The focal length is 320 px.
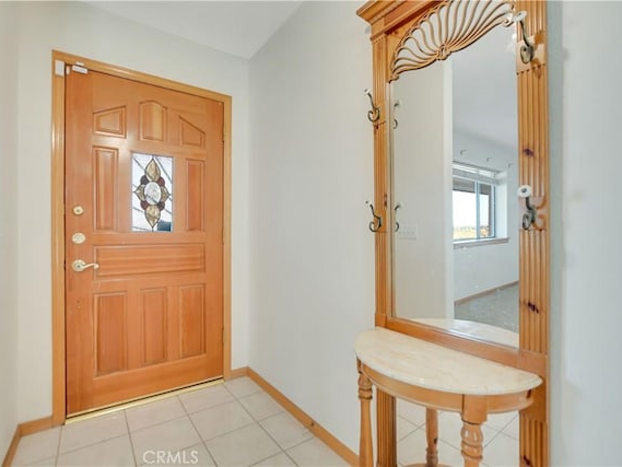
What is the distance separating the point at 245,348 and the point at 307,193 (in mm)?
1485

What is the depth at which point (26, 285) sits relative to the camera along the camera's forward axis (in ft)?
6.22

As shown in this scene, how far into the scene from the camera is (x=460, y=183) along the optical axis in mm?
1230

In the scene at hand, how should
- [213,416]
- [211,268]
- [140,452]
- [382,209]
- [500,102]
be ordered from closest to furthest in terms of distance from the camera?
[500,102] → [382,209] → [140,452] → [213,416] → [211,268]

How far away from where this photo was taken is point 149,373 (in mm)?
2268

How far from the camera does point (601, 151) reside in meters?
0.82

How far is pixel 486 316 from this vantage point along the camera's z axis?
43.1 inches

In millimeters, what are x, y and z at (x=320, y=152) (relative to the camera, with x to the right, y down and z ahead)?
(60, -467, 1842)

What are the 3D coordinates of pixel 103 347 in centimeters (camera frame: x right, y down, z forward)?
(-135, 74, 213)

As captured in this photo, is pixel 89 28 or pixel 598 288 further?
pixel 89 28

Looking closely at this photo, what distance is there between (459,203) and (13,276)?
2.29 m

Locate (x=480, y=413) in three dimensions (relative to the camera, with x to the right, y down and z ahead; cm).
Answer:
(45, 48, 84)

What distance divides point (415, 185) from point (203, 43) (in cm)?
207

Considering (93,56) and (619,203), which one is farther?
(93,56)

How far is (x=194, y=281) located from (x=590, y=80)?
95.1 inches

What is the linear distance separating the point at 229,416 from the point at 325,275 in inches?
44.8

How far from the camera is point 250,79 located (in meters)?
2.64

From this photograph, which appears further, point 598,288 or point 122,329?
point 122,329

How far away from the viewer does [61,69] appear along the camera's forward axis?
1981 millimetres

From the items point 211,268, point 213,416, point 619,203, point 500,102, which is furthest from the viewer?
point 211,268

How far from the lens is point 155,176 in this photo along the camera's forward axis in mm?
2293

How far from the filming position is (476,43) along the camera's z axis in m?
1.10

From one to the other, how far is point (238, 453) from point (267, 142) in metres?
1.98
